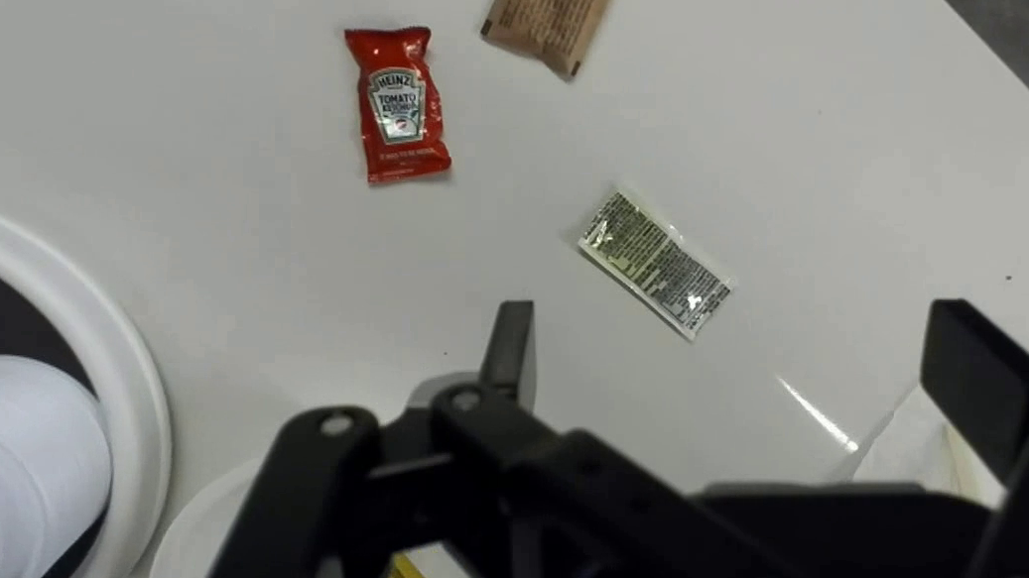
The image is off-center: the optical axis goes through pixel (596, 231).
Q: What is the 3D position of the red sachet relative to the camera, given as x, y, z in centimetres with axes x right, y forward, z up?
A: (-9.2, 33.4, 5.8)
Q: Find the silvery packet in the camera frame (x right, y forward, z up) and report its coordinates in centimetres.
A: (3.0, 36.4, -1.7)
